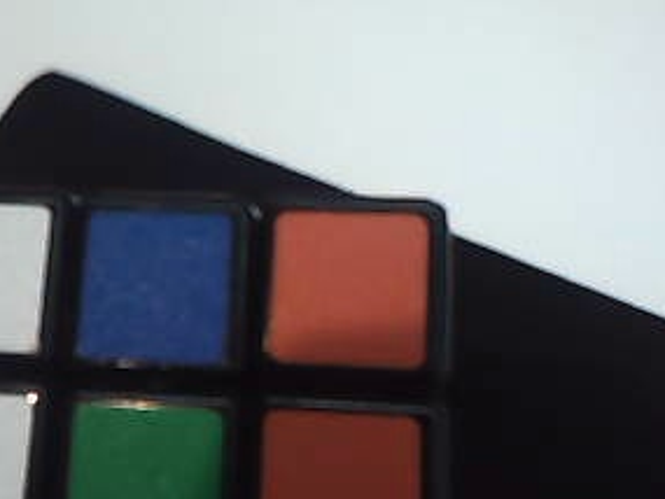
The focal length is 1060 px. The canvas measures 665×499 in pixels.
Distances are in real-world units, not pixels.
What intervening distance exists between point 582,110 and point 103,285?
0.958 ft

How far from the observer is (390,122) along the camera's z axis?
1.266 feet

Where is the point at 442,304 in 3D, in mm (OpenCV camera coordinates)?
(10, 5, 103)

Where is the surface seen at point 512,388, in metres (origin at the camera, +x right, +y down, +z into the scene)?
(0.055, 0.043, 0.337)

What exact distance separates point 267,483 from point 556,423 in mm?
244

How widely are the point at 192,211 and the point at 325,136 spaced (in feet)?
0.939

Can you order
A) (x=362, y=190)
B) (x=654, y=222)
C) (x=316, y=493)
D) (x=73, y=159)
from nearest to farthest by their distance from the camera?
(x=316, y=493) → (x=654, y=222) → (x=362, y=190) → (x=73, y=159)

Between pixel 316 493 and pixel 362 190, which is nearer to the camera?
pixel 316 493

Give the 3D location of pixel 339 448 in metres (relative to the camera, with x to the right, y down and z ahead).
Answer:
(0.001, 0.018, 0.099)

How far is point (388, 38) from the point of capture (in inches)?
15.75

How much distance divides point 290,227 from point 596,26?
0.991 ft

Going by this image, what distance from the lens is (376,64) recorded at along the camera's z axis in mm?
397

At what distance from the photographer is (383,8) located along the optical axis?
15.99 inches

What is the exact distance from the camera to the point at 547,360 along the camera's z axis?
33.8 cm

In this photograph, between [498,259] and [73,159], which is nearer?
[498,259]

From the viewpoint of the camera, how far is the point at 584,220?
0.355m

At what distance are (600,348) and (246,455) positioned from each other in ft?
0.830

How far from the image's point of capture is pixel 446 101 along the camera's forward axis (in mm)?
384

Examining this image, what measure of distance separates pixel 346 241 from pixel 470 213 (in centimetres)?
26.4

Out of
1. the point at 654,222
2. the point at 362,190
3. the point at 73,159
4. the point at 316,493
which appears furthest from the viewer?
the point at 73,159

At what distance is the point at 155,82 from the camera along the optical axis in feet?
1.370

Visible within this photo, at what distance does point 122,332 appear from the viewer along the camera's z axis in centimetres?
10.2

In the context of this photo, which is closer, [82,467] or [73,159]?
[82,467]
